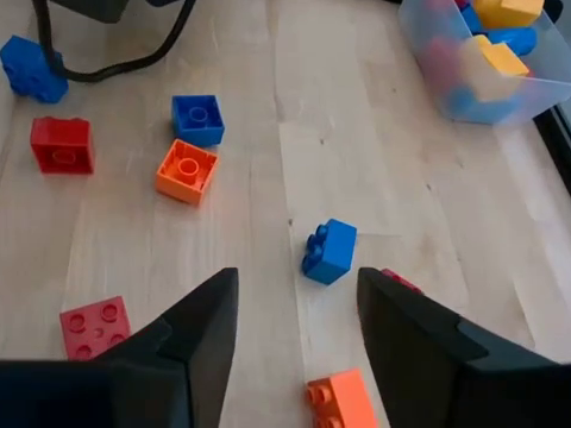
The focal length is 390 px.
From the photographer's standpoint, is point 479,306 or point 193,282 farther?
point 479,306

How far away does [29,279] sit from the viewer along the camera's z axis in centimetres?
20.7

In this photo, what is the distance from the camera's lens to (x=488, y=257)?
325mm

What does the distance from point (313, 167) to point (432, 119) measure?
6.05 inches

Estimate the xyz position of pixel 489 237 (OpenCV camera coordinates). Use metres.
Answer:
(0.172, 0.020, 0.336)

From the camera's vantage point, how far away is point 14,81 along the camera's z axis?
245 mm

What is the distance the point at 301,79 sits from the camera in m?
0.35

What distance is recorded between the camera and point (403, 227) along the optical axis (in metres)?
0.31

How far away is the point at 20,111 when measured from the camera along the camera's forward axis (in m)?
0.25

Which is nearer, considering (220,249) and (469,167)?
(220,249)

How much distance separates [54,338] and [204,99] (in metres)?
0.18

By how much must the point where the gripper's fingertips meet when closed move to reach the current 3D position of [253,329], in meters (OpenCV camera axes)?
(-0.023, 0.052, 0.126)

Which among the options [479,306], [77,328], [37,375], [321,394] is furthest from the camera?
[479,306]

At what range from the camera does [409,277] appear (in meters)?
0.29

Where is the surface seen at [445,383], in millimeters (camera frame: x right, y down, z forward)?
(26, 28, 65)

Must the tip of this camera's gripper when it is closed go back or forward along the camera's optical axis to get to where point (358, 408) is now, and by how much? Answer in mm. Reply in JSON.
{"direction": "forward", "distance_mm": 94}

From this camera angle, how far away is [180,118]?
0.871 feet

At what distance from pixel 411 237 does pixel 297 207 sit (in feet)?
0.31

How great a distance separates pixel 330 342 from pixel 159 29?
0.955 ft

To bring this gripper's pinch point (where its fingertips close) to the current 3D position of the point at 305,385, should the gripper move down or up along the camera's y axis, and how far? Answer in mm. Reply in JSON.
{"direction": "down", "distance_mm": 84}

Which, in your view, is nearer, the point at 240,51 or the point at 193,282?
the point at 193,282

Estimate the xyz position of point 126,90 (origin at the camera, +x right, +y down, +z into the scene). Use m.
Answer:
(-0.122, -0.094, 0.288)

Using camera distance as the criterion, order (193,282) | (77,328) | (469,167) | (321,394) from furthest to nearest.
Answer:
(469,167)
(193,282)
(321,394)
(77,328)

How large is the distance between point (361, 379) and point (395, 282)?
137mm

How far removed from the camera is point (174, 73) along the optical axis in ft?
1.02

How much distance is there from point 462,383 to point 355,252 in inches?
8.91

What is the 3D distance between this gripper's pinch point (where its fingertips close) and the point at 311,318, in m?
0.15
